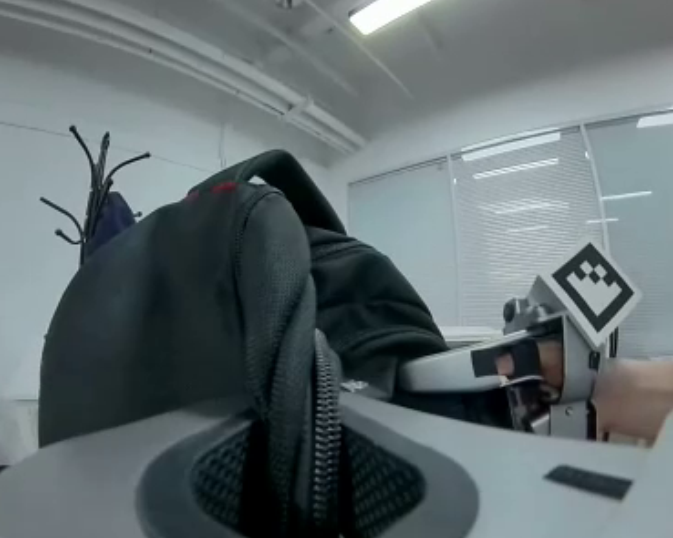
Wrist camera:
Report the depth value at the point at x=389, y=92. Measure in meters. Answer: 2.570 m
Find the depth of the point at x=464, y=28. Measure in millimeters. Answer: 1999 mm
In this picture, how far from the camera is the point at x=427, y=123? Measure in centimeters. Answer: 235.5 cm
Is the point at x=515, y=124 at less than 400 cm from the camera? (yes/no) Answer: Yes
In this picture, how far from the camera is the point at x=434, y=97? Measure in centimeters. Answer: 230.4 cm
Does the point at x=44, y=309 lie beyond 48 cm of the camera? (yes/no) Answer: Yes
